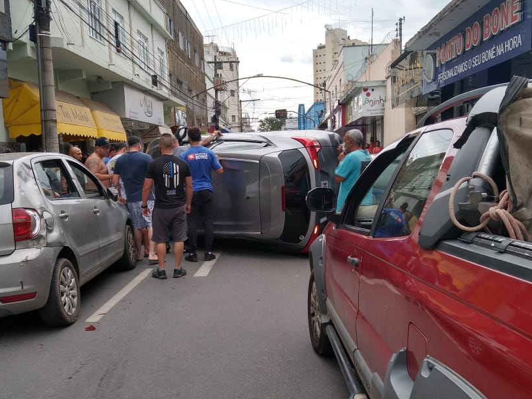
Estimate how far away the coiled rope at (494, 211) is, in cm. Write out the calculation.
Endpoints: (452, 223), (522, 223)
Actual span ≈ 24.0 cm
Span in the image = 522 - 452 = 70 px
Focal length ≈ 520 px
Distance = focal length * actual span / span in the image = 520 * 24.0 / 70 = 178.3 cm
